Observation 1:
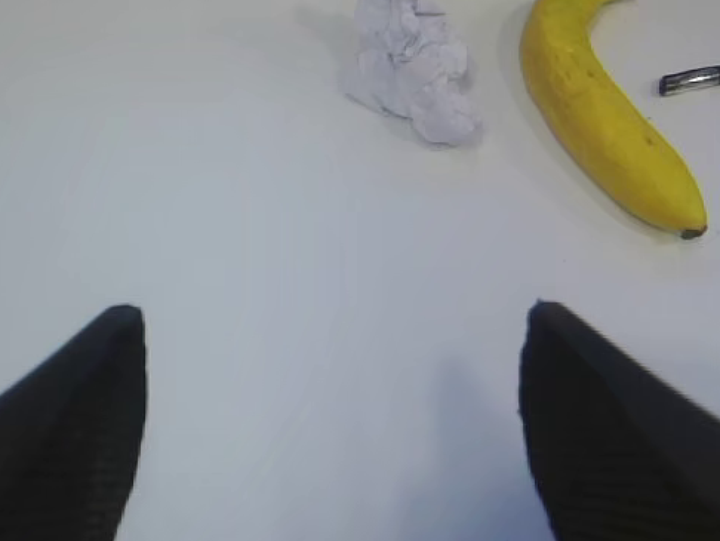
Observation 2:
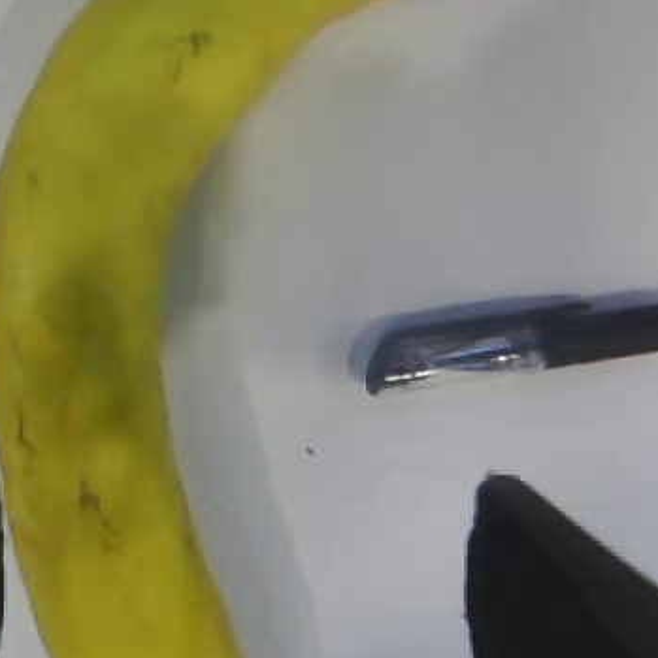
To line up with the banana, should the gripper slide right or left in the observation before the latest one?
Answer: right
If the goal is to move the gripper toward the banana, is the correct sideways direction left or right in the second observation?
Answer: left
